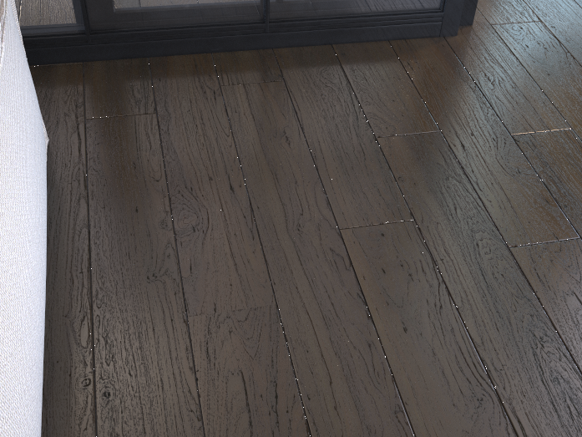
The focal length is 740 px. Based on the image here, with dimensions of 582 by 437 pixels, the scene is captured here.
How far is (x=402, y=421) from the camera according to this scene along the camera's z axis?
3.56 feet

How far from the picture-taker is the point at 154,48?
70.3 inches

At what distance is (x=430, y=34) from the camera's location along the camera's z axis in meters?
1.92

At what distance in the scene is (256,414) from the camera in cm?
109

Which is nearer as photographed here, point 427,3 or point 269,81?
point 269,81

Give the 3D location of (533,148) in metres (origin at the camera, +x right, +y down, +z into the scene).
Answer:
(0.52, -0.15, 1.59)

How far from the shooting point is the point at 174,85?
5.63 feet

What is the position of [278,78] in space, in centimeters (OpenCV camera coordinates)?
(-3, -33, 176)

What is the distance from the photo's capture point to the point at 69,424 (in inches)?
42.0

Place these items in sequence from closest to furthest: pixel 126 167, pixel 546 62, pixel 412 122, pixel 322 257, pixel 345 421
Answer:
pixel 345 421 < pixel 322 257 < pixel 126 167 < pixel 412 122 < pixel 546 62

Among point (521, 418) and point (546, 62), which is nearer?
point (521, 418)

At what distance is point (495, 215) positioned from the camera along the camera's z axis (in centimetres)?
143

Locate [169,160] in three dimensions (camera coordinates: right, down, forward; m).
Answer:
(-0.24, -0.12, 1.52)

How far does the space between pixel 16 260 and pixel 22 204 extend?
0.11 meters

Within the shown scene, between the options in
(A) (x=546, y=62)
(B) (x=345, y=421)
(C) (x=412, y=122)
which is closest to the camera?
(B) (x=345, y=421)

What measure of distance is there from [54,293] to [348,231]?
20.9 inches

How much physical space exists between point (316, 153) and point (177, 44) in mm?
487

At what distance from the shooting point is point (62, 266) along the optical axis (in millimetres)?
1294

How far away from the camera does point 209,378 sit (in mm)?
1131

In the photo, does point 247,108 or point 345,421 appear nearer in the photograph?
point 345,421

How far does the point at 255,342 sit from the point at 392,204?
0.43m

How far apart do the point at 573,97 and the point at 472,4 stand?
1.26ft

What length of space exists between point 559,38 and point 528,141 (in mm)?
496
